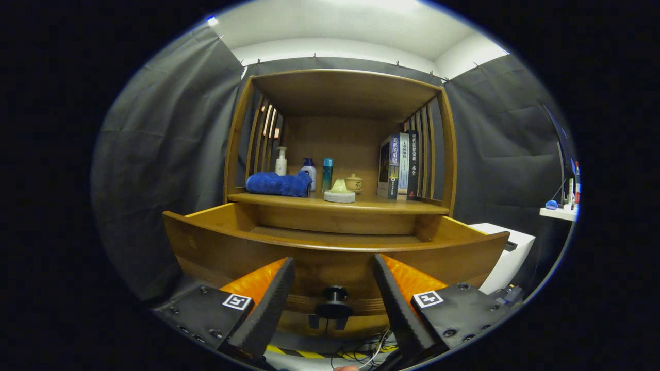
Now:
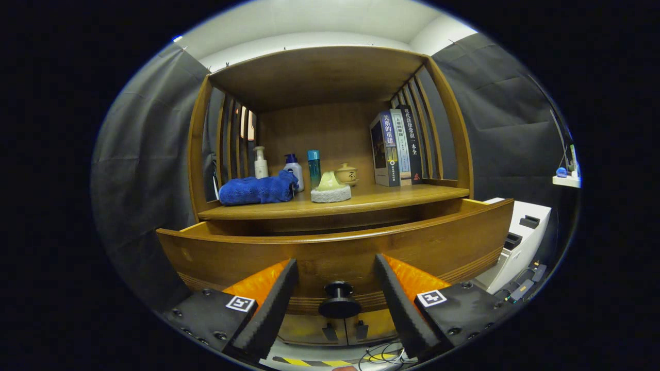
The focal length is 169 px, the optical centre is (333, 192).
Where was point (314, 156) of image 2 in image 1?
[329, 164]
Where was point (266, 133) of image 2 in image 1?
[290, 135]
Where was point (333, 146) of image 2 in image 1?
[346, 157]
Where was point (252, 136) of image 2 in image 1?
[277, 136]
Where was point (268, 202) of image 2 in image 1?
[287, 195]
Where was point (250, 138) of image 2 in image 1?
[275, 137]
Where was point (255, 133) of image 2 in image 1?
[280, 134]
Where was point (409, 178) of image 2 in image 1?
[405, 194]
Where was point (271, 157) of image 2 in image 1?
[291, 158]
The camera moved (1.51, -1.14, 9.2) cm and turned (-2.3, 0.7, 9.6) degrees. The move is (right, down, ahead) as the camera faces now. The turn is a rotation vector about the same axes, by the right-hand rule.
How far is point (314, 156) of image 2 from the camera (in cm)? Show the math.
Match in image 1: (329, 164)
Lens distortion: small
Without the rotation = (329, 164) rotated by (2.3, -0.7, -9.6) degrees = (322, 158)
Disparity in x = 322 - 314 = 8 px, too small to triangulate
Depth by eye ≈ 54.2 cm
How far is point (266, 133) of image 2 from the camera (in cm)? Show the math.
Match in image 1: (290, 135)
Lens distortion: too large to triangulate
Depth by eye ≈ 61.3 cm
